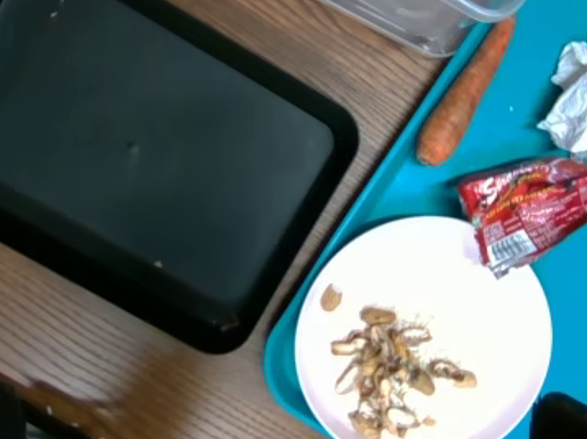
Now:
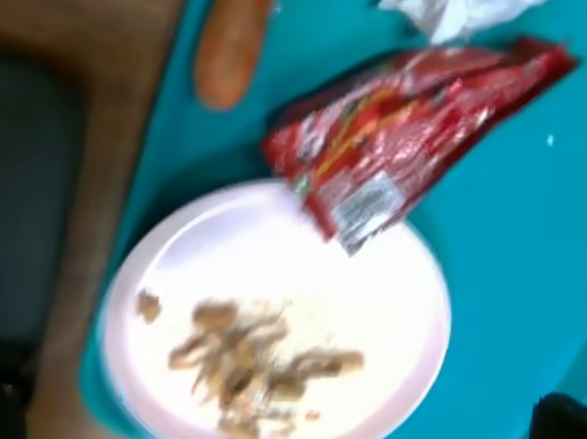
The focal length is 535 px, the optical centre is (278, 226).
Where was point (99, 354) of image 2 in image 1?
[282, 332]
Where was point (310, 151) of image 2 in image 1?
[487, 200]
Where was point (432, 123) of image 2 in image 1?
[560, 203]
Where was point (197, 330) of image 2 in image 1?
[361, 325]
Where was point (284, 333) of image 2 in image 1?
[428, 338]
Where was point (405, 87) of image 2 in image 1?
[551, 174]
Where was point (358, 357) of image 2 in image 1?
[473, 377]
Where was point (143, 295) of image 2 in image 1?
[329, 290]
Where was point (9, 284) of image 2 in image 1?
[237, 258]
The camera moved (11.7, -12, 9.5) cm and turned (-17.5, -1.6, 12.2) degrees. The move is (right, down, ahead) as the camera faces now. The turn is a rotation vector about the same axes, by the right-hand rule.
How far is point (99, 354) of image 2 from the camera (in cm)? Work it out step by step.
In image 1: (282, 332)
Lens distortion: small
Without the rotation = (282, 332) rotated by (17.5, 1.6, -12.2) degrees = (302, 163)
Parallax in x = 302 - 99 = 203 px
Pixels from centre = 302 - 278 = 24 px
Depth = (focal length · move right - pixels from centre · move ahead) / parallax = (535 · 11.7 - 24 · 9.5) / 203 = (6259.5 - 228) / 203 = 6031.5 / 203 = 29.7 cm
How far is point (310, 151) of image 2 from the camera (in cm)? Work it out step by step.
In image 1: (487, 200)
Lens distortion: small
Without the rotation = (487, 200) rotated by (17.5, 1.6, -12.2) degrees = (492, -23)
Parallax in x = 492 - 310 = 182 px
Pixels from centre = 492 - 278 = 214 px
Depth = (focal length · move right - pixels from centre · move ahead) / parallax = (535 · 11.7 - 214 · 9.5) / 182 = (6259.5 - 2033) / 182 = 4226.5 / 182 = 23.2 cm
